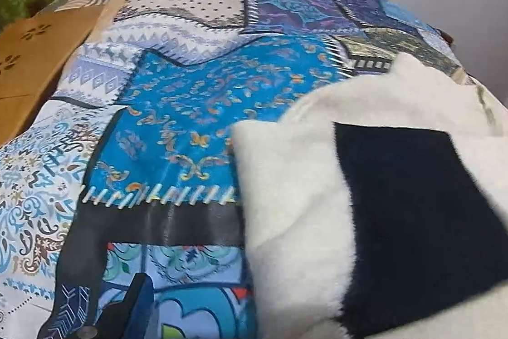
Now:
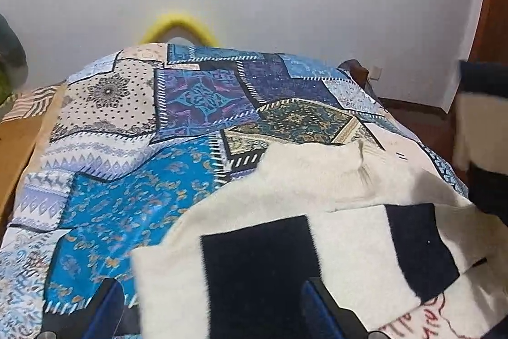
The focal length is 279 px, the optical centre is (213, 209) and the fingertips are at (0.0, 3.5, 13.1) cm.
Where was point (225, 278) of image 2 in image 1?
[367, 181]
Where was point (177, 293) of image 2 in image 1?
[306, 186]
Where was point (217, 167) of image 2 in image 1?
[335, 62]
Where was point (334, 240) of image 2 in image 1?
[484, 164]
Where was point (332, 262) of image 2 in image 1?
[489, 186]
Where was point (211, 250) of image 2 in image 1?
[346, 144]
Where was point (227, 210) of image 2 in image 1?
[363, 103]
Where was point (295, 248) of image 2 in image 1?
[445, 164]
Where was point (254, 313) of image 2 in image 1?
[410, 232]
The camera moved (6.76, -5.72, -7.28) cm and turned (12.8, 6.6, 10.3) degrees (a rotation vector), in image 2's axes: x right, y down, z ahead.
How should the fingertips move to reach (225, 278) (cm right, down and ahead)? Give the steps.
Same point in image 1: (367, 181)
Lens distortion: too large to triangulate
Estimated depth ~ 23.3 cm
Right of the camera = (x - centre x) * depth / focal length = (225 - 213) * 23.3 / 279 = 1.0 cm
Down from the camera = (y - centre y) * depth / focal length = (278 - 209) * 23.3 / 279 = 5.8 cm
From the fingertips = (right, down, depth) - fingertips = (1.0, 5.8, 23.3) - (0.0, 3.5, 13.1) = (1.0, 2.3, 10.2) cm
Between the fingers? no
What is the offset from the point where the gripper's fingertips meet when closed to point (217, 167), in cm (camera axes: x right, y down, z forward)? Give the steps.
Same point in image 1: (335, 62)
Lens distortion: too large to triangulate
Estimated depth ~ 35.4 cm
Right of the camera = (x - centre x) * depth / focal length = (217 - 213) * 35.4 / 279 = 0.5 cm
Down from the camera = (y - centre y) * depth / focal length = (167 - 209) * 35.4 / 279 = -5.3 cm
From the fingertips = (right, down, depth) - fingertips = (0.5, -5.3, 35.4) - (0.0, 3.5, 13.1) = (0.5, -8.8, 22.3) cm
Between the fingers? no
